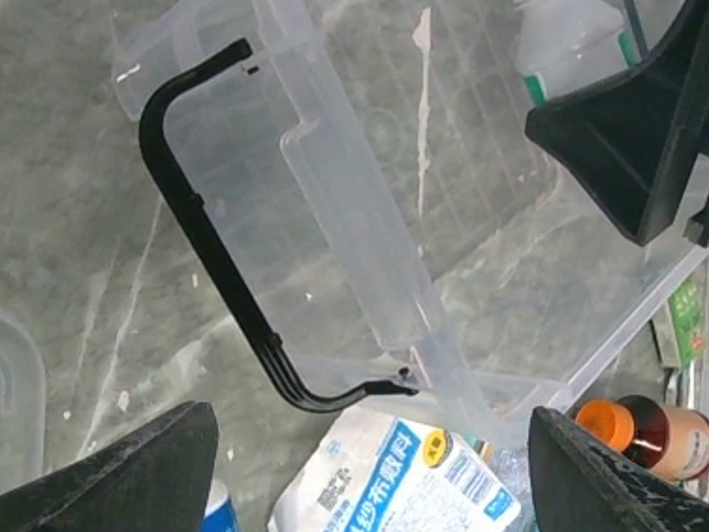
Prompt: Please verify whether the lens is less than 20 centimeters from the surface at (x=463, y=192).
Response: no

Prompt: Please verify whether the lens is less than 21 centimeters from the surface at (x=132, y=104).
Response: no

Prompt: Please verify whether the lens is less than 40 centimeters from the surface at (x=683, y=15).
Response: yes

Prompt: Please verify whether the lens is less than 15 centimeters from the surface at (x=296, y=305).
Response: no

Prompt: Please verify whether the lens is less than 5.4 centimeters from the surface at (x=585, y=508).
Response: no

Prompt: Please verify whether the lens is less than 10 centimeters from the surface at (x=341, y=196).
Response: no

